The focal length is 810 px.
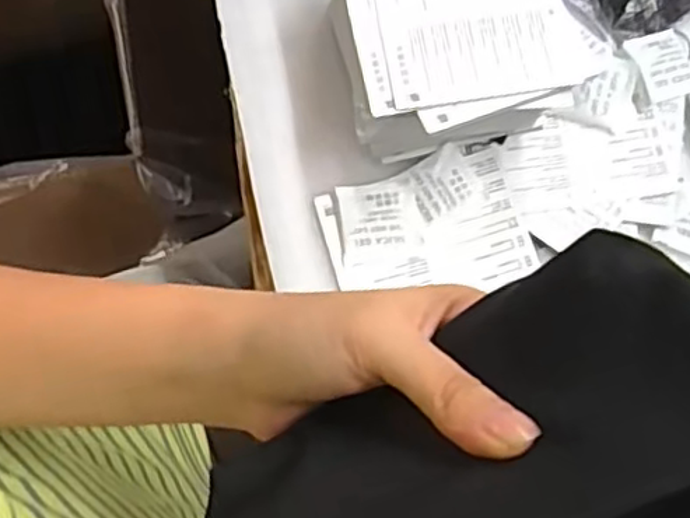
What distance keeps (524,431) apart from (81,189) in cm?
49.2

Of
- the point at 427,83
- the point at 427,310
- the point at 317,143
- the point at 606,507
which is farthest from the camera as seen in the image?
the point at 317,143

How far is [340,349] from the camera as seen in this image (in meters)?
0.24

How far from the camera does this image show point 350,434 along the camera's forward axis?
0.828 ft

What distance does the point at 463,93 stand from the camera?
1.268 ft

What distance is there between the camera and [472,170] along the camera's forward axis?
423 millimetres

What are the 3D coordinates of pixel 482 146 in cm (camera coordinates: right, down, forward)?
(7.3, -6.0, 43.0)

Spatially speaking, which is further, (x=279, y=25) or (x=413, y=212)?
(x=279, y=25)

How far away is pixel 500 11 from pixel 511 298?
210 millimetres

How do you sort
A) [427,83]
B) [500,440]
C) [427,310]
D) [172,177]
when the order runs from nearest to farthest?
[500,440], [427,310], [427,83], [172,177]

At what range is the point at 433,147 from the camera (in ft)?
1.40

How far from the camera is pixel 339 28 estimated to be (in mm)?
458

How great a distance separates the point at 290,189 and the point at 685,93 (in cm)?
21.8

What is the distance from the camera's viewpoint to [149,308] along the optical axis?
11.51 inches

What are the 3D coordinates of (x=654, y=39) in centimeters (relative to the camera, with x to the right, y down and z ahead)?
(17.0, -12.0, 44.0)

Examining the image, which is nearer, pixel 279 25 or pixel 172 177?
pixel 279 25

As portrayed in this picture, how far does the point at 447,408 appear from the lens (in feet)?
0.74

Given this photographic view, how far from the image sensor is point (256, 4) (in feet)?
1.53

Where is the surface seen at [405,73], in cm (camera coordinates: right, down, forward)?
(2.9, -8.8, 39.2)

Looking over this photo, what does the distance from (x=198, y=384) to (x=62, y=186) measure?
0.39 m

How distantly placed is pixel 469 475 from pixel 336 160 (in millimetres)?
247

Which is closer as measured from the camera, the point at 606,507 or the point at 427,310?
the point at 606,507

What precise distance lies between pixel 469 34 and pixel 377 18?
46 millimetres
